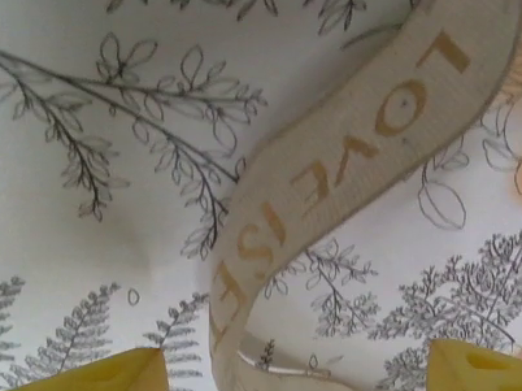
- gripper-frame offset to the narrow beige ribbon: 2 centimetres to the right; 5 centimetres up; 0 centimetres forward
